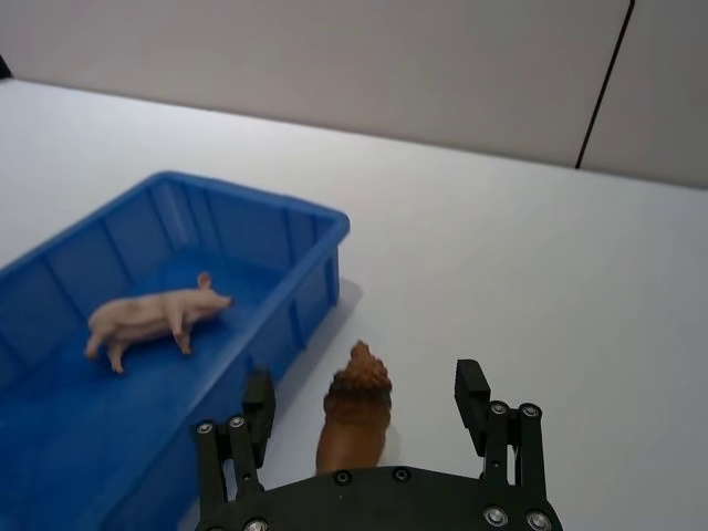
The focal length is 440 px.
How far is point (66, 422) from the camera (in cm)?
26.5
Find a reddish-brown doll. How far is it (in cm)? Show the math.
Location: (356, 418)
Edge pixels: (323, 405), (391, 414)
Size in pixels = √((391 − 323)² + (414 − 405)²) = 69 px
Physical size ≈ 3.3 cm
Depth = focal length × physical size ÷ size in pixels = 440 × 3.3 ÷ 69 = 21.0 cm
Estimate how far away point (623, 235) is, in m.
0.395
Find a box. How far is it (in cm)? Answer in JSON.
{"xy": [319, 231], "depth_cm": 31.7}
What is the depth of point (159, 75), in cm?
65.5
